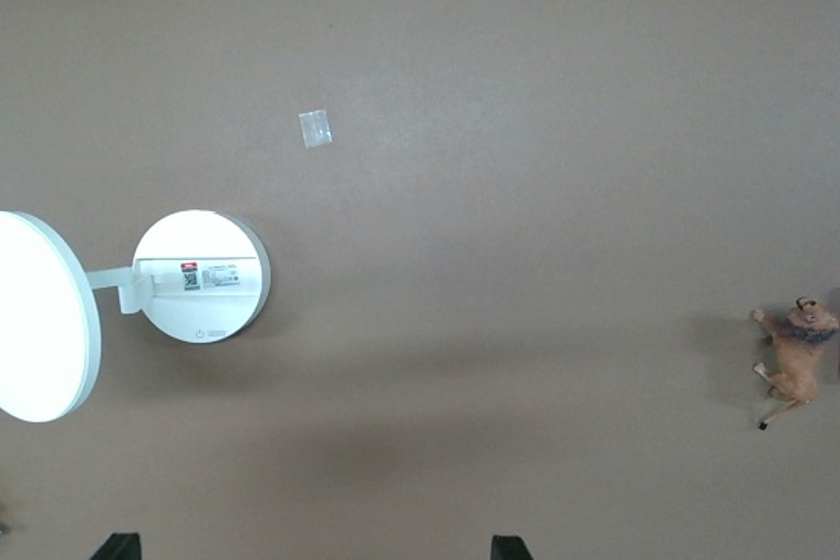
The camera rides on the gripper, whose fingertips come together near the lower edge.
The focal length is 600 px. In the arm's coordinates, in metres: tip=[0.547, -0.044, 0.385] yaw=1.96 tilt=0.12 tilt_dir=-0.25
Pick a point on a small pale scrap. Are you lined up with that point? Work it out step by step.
Small pale scrap: pixel (314, 123)
Spot straight below the gripper: (374, 314)
Gap right in the picture ≈ -0.051 m
Gap up in the picture ≈ 0.173 m
Picture right, in the arm's axes = (cos(yaw), sin(yaw)) = (cos(1.96), sin(1.96)) = (-0.379, 0.925)
Picture up, in the arm's axes = (-sin(yaw), cos(yaw)) = (-0.925, -0.379)
Move = gap right * picture right + gap up * picture up = -0.051 * (-0.379, 0.925) + 0.173 * (-0.925, -0.379) = (-0.141, -0.113) m
New position = tip + move = (0.547, -0.044) + (-0.141, -0.113) = (0.406, -0.157) m
Length of the move = sqrt((-0.141)^2 + (-0.113)^2) = 0.181 m
Lined up (within 0.02 m)? 0.181 >= 0.02, so no
